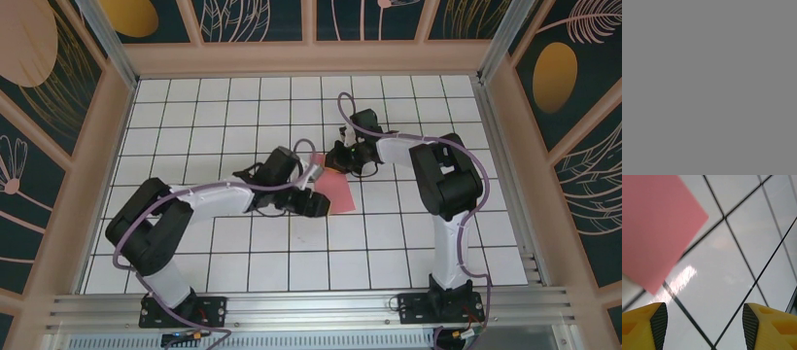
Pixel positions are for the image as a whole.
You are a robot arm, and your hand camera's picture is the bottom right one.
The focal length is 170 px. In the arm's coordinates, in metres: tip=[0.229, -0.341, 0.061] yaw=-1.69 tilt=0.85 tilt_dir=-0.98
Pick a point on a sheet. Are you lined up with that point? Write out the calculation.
Sheet: at (627, 210)
Spot straight below the gripper: (658, 293)
Offset right in the picture: about -0.026 m
Offset up in the picture: about 0.065 m
Picture right, in the arm's axes = (cos(yaw), sin(yaw)) = (cos(-1.69), sin(-1.69)) = (-0.119, -0.993)
Picture up, in the arm's axes = (-sin(yaw), cos(yaw)) = (0.993, -0.119)
Move = offset right * picture right + offset up * picture up = -0.026 * (-0.119, -0.993) + 0.065 * (0.993, -0.119) = (0.068, 0.018) m
Goal = tip + move = (0.229, -0.341) + (0.068, 0.018) = (0.297, -0.323) m
Distance to move = sqrt(0.068^2 + 0.018^2) = 0.070 m
Lined up (within 0.02 m)? 0.070 >= 0.02, so no
